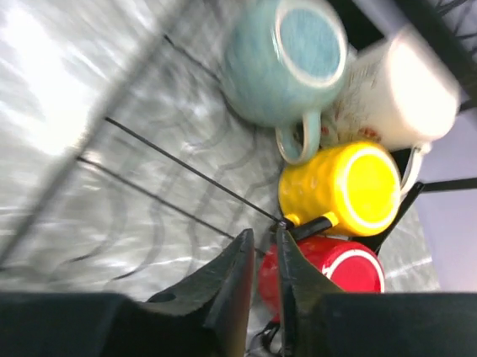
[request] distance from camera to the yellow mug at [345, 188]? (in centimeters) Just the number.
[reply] 27.3
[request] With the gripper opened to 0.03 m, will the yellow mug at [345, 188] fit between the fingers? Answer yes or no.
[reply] no
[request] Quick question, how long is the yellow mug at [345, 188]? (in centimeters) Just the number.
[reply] 11.5
